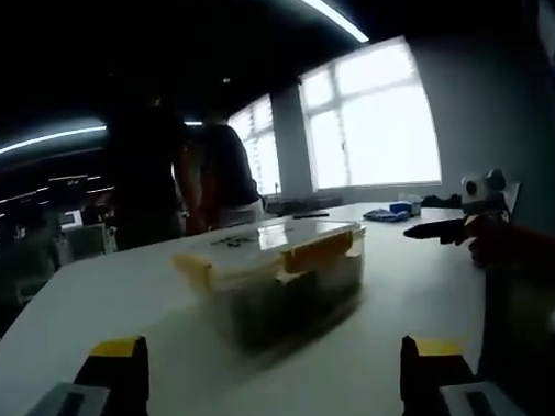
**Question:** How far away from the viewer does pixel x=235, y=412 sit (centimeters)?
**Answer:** 11.3 centimeters

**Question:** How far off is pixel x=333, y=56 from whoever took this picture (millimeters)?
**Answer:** 2589 millimeters

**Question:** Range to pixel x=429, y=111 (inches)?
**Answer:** 74.0 inches

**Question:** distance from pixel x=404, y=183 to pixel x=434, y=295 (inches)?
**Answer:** 93.1 inches

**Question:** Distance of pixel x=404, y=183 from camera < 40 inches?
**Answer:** no

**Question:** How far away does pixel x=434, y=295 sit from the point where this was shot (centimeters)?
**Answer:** 23.1 centimeters

